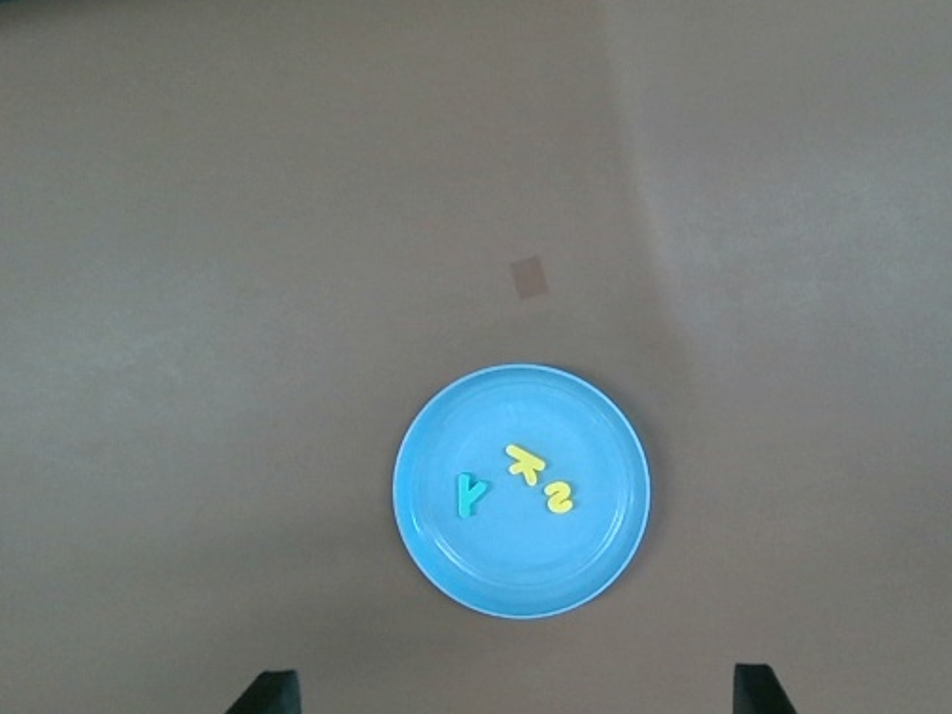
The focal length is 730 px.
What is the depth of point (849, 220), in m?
0.571
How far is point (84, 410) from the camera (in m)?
0.591
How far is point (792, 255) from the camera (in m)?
0.574
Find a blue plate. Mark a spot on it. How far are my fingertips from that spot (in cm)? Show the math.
Where the fingertips would meet: at (521, 681), depth ≈ 16.4 cm
Blue plate: at (520, 473), depth ≈ 57.8 cm
Forward = object depth - fingertip depth = 57.8 - 16.4 = 41.4 cm
Right of the fingertips ≈ -2.6 cm
Down from the fingertips ≈ -0.9 cm
Distance = √(forward² + right² + down²) = √(41.4² + (-2.6)² + (-0.9)²) = 41.5 cm
